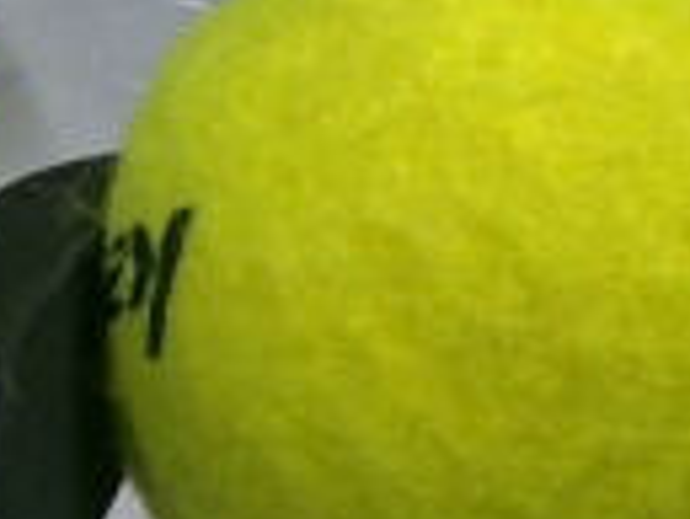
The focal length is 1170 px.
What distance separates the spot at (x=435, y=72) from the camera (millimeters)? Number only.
74

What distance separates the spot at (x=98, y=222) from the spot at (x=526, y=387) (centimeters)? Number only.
3.7

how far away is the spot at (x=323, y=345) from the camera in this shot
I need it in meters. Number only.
0.074

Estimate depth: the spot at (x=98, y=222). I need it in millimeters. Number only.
89

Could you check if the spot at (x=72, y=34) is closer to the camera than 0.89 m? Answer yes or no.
yes

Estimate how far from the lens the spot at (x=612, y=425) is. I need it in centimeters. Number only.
7.0

